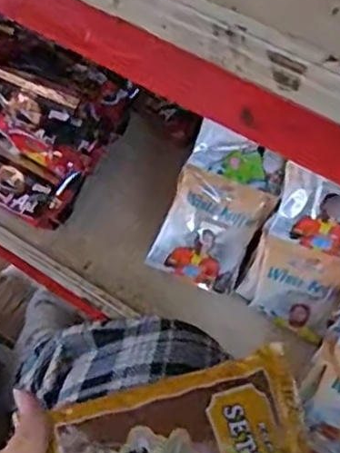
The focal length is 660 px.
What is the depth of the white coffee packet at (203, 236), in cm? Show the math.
Edge pixels: (231, 180), (190, 283)
Real size ≈ 9.8 cm
Apparent size = sqrt((231 - 190)^2 + (283 - 180)^2) = 111 px
Depth = focal length * real size / apparent size = 660 * 9.8 / 111 = 58.3 cm
